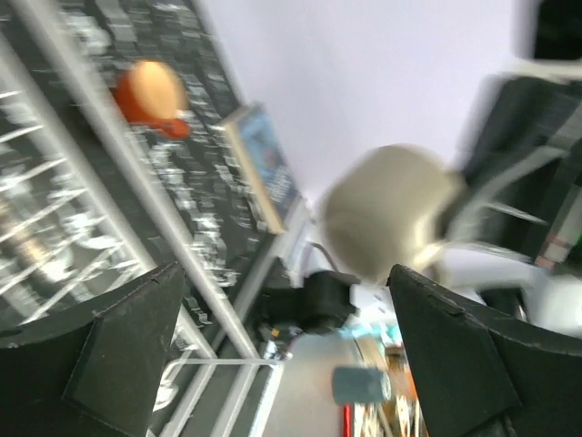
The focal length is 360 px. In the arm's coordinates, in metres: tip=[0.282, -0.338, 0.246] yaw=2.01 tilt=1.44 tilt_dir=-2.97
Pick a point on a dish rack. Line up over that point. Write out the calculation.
Dish rack: at (25, 105)
Going straight down, the gripper lands: left of the picture
Gap right in the picture ≈ -0.024 m, after correcting for the viewing angle (in raw pixels, the point is right of the landing spot)
Gap up in the picture ≈ 0.163 m
Picture right, in the arm's axes = (cos(yaw), sin(yaw)) = (cos(2.01), sin(2.01)) = (-0.425, 0.905)
Picture up, in the arm's axes = (-sin(yaw), cos(yaw)) = (-0.905, -0.425)
Move = gap right × picture right + gap up × picture up = -0.024 × (-0.425, 0.905) + 0.163 × (-0.905, -0.425) = (-0.137, -0.091) m
Target = tip + move = (0.282, -0.338) + (-0.137, -0.091) = (0.145, -0.429) m
Distance to move = √((-0.137)² + (-0.091)²) = 0.164 m
Already lined up (within 0.02 m)? 0.164 ≥ 0.02, so no
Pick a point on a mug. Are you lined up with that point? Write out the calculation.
Mug: at (150, 93)
Going straight down, the gripper lands: left of the picture
Gap right in the picture ≈ 0.050 m
Gap up in the picture ≈ 0.214 m
Picture right, in the arm's axes = (cos(yaw), sin(yaw)) = (cos(2.01), sin(2.01)) = (-0.425, 0.905)
Picture up, in the arm's axes = (-sin(yaw), cos(yaw)) = (-0.905, -0.425)
Move = gap right × picture right + gap up × picture up = 0.050 × (-0.425, 0.905) + 0.214 × (-0.905, -0.425) = (-0.215, -0.046) m
Target = tip + move = (0.282, -0.338) + (-0.215, -0.046) = (0.067, -0.384) m
Distance to move = √((-0.215)² + (-0.046)²) = 0.220 m
Lined up (within 0.02 m)? 0.220 ≥ 0.02, so no
